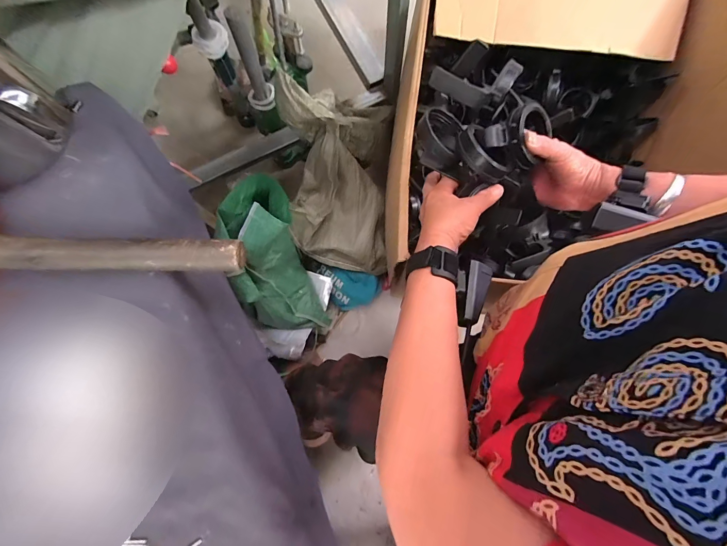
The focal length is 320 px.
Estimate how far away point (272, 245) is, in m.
0.507
